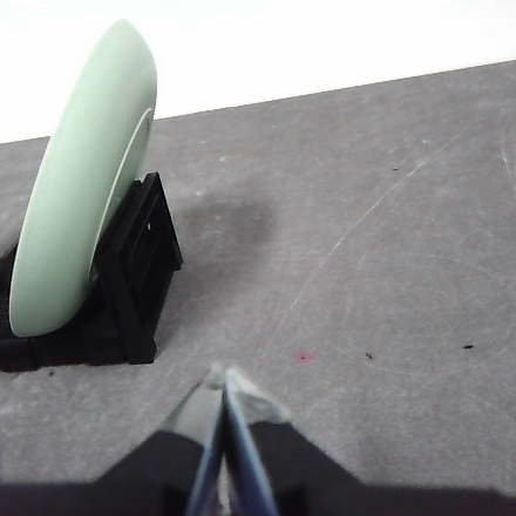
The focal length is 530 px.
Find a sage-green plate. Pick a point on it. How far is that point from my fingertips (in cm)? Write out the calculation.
Where the fingertips would meet: pixel (224, 381), depth: about 13.4 cm
Sage-green plate: pixel (92, 163), depth: about 24.6 cm
Ahead = object depth - fingertip depth = 24.6 - 13.4 = 11.2 cm
Right of the fingertips: about -6.2 cm
Down from the fingertips: about -8.0 cm
Total distance = sqrt(ahead^2 + right^2 + down^2) = sqrt(11.2^2 + (-6.2)^2 + (-8.0)^2) = 15.1 cm
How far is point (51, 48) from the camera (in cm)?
72.8
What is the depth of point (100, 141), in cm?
24.7
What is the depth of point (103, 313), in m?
0.327
